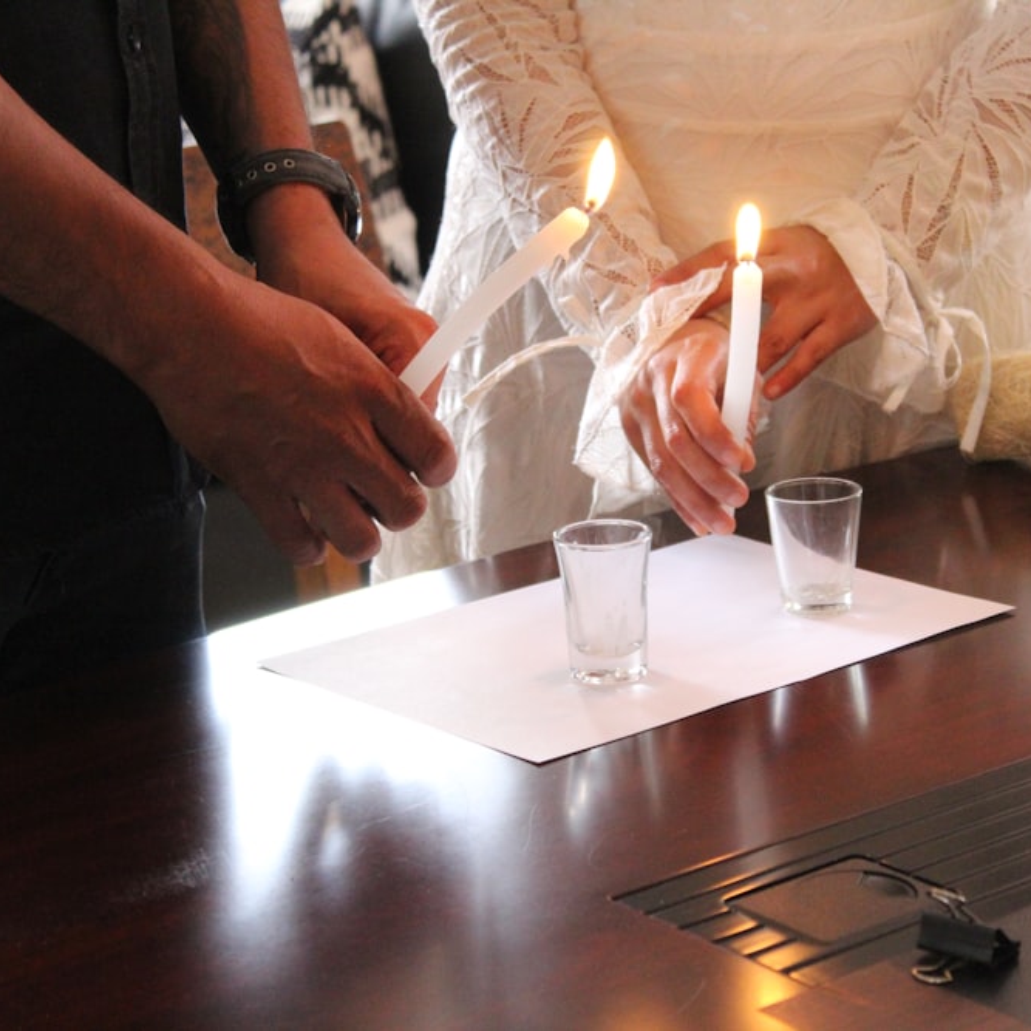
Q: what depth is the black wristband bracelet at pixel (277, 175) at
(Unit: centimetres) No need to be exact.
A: 123 centimetres
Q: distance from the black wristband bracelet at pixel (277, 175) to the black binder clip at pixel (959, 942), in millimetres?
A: 549 millimetres
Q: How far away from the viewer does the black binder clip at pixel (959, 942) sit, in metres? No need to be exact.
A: 0.86 metres
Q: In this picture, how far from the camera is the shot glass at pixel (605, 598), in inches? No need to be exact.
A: 43 inches
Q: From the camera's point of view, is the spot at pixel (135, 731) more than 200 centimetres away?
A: no
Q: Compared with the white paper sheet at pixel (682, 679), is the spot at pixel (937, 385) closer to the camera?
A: no
